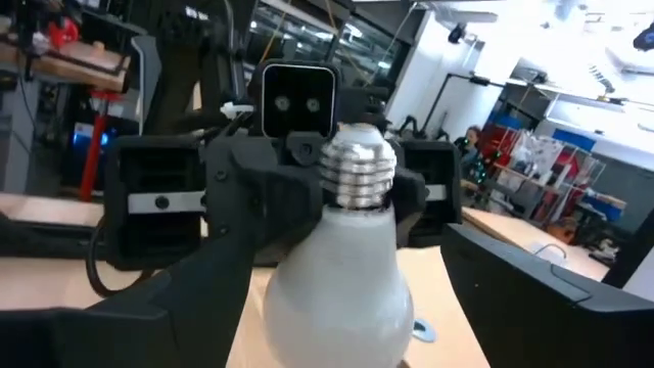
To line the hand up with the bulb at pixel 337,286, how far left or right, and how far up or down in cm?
It needs 0.6 centimetres to the left and 1.7 centimetres down.
